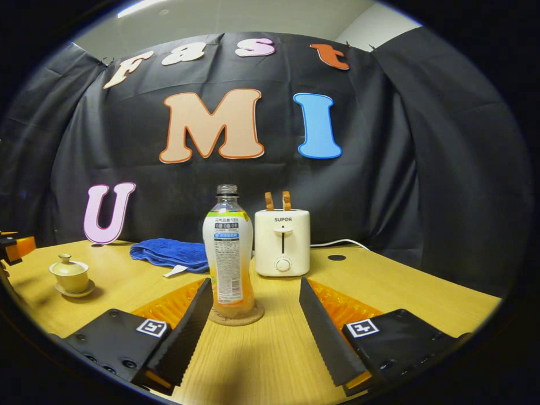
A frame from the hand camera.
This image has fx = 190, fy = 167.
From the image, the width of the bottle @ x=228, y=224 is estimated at 6 centimeters.
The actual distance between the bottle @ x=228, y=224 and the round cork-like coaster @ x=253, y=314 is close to 17 centimeters.
